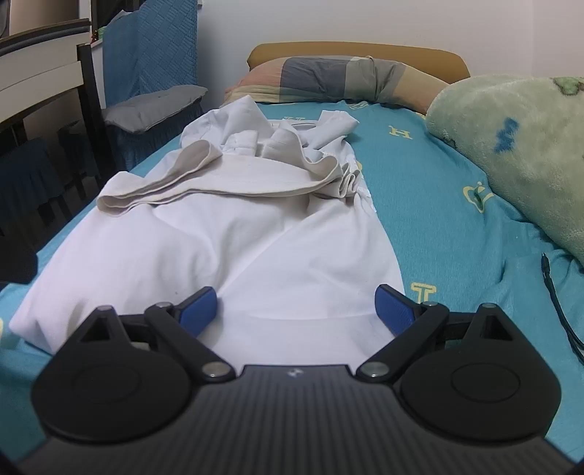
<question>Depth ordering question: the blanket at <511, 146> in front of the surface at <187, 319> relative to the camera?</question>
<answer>No.</answer>
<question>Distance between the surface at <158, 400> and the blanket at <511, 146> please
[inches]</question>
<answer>The distance is about 15 in.</answer>
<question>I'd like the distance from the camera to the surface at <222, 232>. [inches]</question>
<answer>7 in.</answer>
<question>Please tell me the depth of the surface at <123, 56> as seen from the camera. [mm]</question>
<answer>Depth: 956 mm.</answer>
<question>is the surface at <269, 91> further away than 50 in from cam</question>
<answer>No.</answer>
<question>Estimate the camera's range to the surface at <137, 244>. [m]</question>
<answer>Somewhere near 0.15 m.</answer>
